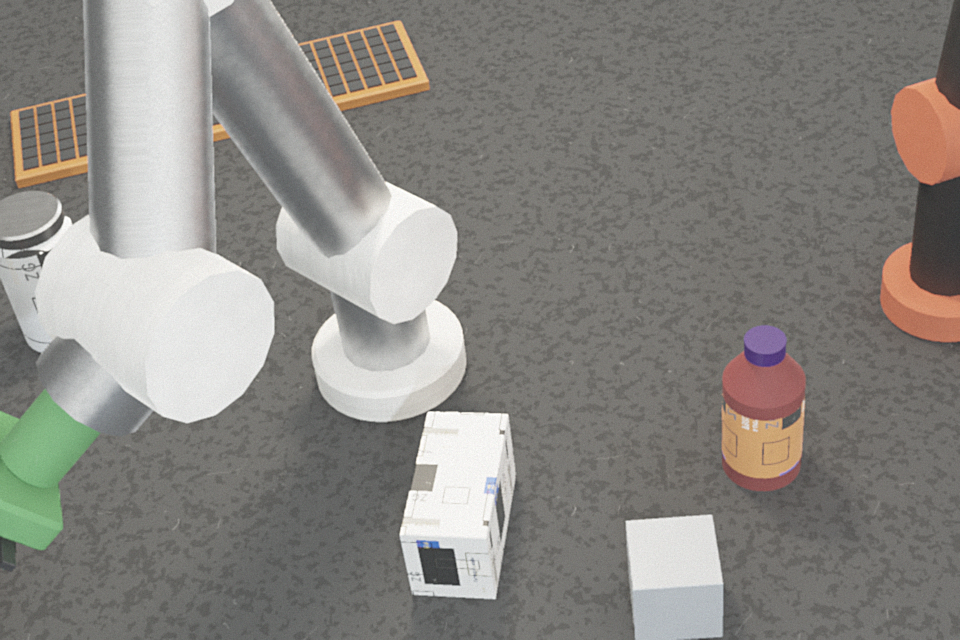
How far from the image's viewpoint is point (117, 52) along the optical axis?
2.905 ft

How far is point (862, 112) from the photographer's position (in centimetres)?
150.6

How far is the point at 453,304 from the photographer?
4.453ft

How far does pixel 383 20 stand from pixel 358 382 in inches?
24.32

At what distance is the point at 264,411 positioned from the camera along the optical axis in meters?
1.282

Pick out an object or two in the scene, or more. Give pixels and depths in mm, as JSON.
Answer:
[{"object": "box", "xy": [459, 505], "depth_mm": 1091}, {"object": "bottle", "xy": [763, 413], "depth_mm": 1106}]

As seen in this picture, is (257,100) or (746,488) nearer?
(257,100)

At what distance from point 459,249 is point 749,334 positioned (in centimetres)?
38.4

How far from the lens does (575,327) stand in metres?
1.319

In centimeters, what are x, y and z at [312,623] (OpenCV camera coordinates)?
(-12.2, 22.2, 111.5)

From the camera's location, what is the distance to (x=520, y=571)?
44.51 inches

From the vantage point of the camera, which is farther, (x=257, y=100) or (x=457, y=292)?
(x=457, y=292)

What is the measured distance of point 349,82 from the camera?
1.608m

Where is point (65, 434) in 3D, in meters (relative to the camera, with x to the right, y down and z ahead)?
(-0.252, 0.070, 0.930)

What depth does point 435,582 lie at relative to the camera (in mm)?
1110

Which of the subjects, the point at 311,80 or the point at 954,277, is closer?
the point at 311,80

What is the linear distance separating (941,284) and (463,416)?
411 millimetres

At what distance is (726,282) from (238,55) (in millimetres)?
538
